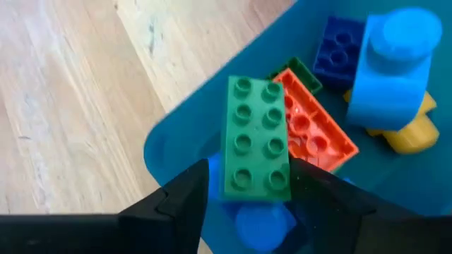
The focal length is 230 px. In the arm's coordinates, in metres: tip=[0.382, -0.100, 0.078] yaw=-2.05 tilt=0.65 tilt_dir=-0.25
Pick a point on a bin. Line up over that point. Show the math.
Bin: at (176, 142)
Where the gripper would land: (249, 167)
Gap right in the image ≈ -0.047 m
Gap up in the image ≈ 0.017 m
Image right, in the arm's axes = (cos(yaw), sin(yaw)) = (cos(-2.05), sin(-2.05)) = (-0.461, -0.887)
Image up, in the arm's axes = (-sin(yaw), cos(yaw)) = (0.887, -0.461)
Move = gap right × image right + gap up × image up = -0.047 × (-0.461, -0.887) + 0.017 × (0.887, -0.461) = (0.037, 0.034) m
New position = tip + move = (0.382, -0.100) + (0.037, 0.034) = (0.419, -0.066) m
Distance to move = √(0.037² + 0.034²) = 0.050 m
Already lined up (within 0.02 m)? 0.050 ≥ 0.02, so no
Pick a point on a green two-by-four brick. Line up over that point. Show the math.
Green two-by-four brick: at (256, 137)
Where the gripper would land: (249, 167)
Gap right in the image ≈ 0.004 m
Gap up in the image ≈ 0.013 m
Image right, in the arm's axes = (cos(yaw), sin(yaw)) = (cos(-2.05), sin(-2.05)) = (-0.461, -0.887)
Image up, in the arm's axes = (-sin(yaw), cos(yaw)) = (0.887, -0.461)
Move = gap right × image right + gap up × image up = 0.004 × (-0.461, -0.887) + 0.013 × (0.887, -0.461) = (0.010, -0.010) m
New position = tip + move = (0.382, -0.100) + (0.010, -0.010) = (0.392, -0.110) m
Distance to move = √(0.010² + (-0.010)²) = 0.014 m
Already lined up (within 0.02 m)? 0.014 < 0.02, so yes
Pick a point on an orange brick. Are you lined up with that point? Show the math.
Orange brick: at (315, 130)
Where the gripper would land: (249, 167)
Gap right in the image ≈ 0.038 m
Gap up in the image ≈ 0.023 m
Image right, in the arm's axes = (cos(yaw), sin(yaw)) = (cos(-2.05), sin(-2.05)) = (-0.461, -0.887)
Image up, in the arm's axes = (-sin(yaw), cos(yaw)) = (0.887, -0.461)
Move = gap right × image right + gap up × image up = 0.038 × (-0.461, -0.887) + 0.023 × (0.887, -0.461) = (0.003, -0.044) m
New position = tip + move = (0.382, -0.100) + (0.003, -0.044) = (0.385, -0.144) m
Distance to move = √(0.003² + (-0.044)²) = 0.044 m
Lined up (within 0.02 m)? 0.044 ≥ 0.02, so no
